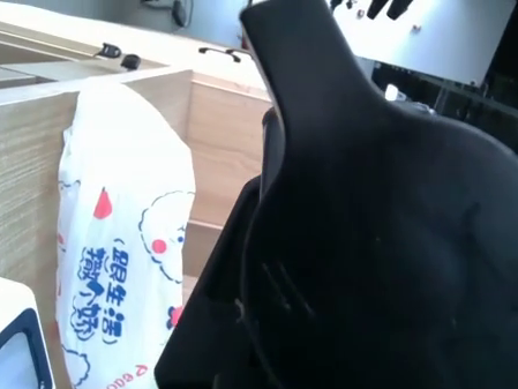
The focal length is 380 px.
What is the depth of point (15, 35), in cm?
71.1
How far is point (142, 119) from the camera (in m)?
0.38
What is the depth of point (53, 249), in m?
0.38
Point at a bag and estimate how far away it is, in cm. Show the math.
Position in the image: (126, 266)
Edge pixels: (58, 241), (184, 244)
Apparent size = √((184 − 58)² + (244 − 241)²) = 126 px
Actual size ≈ 11.4 cm
Distance from the camera = focal length × actual size ÷ apparent size = 380 × 11.4 ÷ 126 = 34.4 cm
